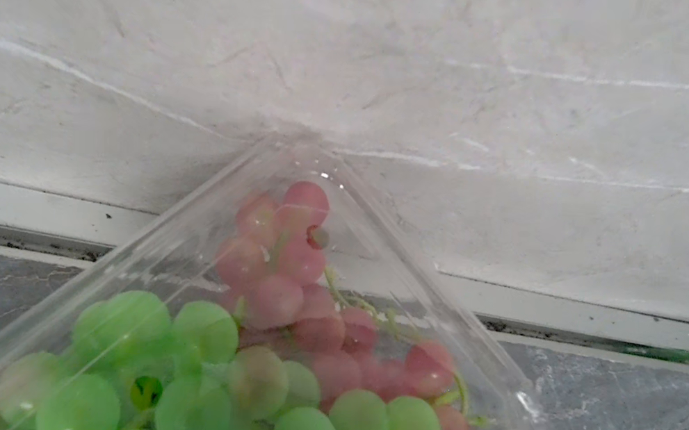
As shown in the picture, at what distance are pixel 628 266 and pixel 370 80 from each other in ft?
0.687

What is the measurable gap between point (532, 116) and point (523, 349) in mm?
149

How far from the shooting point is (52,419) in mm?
95

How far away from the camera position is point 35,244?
19.7 cm

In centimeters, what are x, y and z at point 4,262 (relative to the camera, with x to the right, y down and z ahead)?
(-13.6, 1.8, 17.2)

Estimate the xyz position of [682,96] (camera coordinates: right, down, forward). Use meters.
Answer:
(0.106, -0.034, 0.166)

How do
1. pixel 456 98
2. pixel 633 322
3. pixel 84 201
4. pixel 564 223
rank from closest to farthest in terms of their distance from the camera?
1. pixel 456 98
2. pixel 84 201
3. pixel 564 223
4. pixel 633 322

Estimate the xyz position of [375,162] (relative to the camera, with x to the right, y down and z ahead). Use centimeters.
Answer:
(1.0, -1.8, 18.9)

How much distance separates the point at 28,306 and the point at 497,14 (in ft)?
0.616

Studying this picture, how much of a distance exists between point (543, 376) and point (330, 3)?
9.02 inches

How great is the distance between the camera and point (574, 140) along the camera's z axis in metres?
0.183

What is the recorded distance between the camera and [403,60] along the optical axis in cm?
14.7

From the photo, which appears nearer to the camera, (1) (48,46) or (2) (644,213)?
(1) (48,46)

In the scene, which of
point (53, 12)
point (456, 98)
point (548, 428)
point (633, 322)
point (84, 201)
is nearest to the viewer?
point (53, 12)

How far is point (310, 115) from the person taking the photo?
165 millimetres

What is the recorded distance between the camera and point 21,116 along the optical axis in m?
0.162

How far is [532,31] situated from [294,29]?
66 millimetres

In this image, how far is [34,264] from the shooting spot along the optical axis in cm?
17.6

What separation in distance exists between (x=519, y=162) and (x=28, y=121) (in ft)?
0.612

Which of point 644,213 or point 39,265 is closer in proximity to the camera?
point 39,265

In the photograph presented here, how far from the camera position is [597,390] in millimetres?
285

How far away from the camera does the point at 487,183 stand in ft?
0.674
